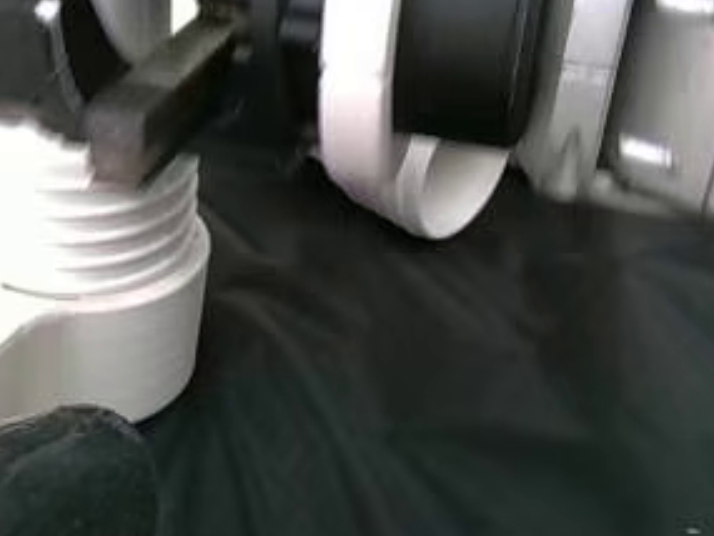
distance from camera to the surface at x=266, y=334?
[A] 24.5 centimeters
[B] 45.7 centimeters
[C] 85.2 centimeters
A
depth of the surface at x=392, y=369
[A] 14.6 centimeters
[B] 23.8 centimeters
B
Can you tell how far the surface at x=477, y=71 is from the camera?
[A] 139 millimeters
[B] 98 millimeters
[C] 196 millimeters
A
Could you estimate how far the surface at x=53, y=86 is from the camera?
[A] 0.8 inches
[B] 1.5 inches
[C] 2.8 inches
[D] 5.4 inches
D
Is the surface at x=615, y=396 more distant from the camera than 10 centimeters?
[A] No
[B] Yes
B
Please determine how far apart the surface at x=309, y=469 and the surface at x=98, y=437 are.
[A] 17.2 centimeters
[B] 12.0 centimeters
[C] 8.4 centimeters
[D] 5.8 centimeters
B
